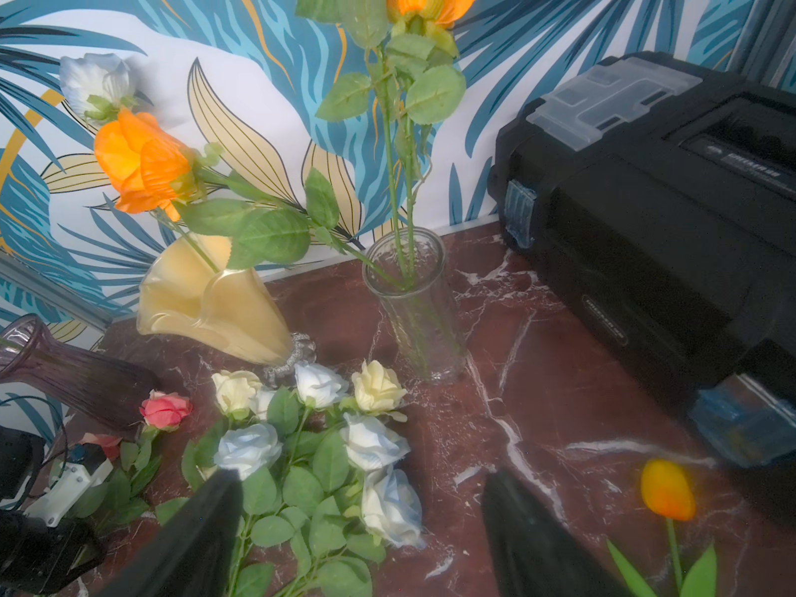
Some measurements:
What planar move lines the claw up with the thin green stem at (670, 525), no forward motion? Answer in inches. Say it as you would aloud.
Answer: right eleven inches, down eight inches
Tell me the along-axis distance from the gripper's tips to the smooth orange tulip at (667, 494). Answer in inches. Say it as you would aloud.
Answer: five inches
Before grasping the smooth orange tulip at (667, 494), does the gripper need to go left?
Answer: no
For the hand to aim right at the smooth orange tulip at (667, 494), up or down according to its camera?
Answer: down
From this vantage point, how far off is the thin green stem at (670, 525)? Answer in inches. Say it as you would aloud.
Answer: eleven inches
I want to know the distance between the gripper fingertips and the label at (591, 305). Answer in inches. Say it as you would aloud.
Answer: fifteen inches
